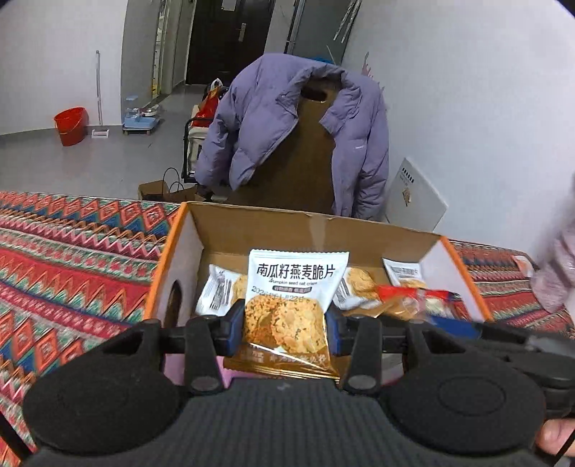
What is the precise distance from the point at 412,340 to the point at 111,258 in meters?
0.308

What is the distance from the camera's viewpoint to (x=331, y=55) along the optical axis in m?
2.140

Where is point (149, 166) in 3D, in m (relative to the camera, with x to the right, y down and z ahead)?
(-0.996, -0.539, 1.747)

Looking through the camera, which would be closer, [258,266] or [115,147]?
[258,266]

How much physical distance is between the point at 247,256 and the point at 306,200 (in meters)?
0.752

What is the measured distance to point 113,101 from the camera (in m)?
1.827

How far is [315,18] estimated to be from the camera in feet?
6.108

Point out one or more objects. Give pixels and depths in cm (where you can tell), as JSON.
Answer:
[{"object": "purple jacket", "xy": [263, 123], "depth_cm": 83.2}, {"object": "oat crisp packet", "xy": [289, 305], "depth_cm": 13.3}, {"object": "red bucket", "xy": [70, 125], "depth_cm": 166.2}, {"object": "red patterned cloth", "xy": [72, 258], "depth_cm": 24.7}, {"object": "open cardboard box", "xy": [230, 226], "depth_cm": 28.6}, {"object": "pink vase", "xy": [560, 273]}]

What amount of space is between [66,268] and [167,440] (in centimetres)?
30.5

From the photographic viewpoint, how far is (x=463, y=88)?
795mm

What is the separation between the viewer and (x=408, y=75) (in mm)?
1170

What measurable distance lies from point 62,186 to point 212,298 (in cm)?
195.0

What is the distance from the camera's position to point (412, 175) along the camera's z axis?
115.7 centimetres

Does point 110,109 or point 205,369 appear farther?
point 110,109

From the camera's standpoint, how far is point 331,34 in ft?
6.525

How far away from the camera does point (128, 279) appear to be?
0.829 feet

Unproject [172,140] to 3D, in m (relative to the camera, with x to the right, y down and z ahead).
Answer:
(-0.977, -0.854, 2.079)

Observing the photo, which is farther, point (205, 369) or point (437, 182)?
point (437, 182)
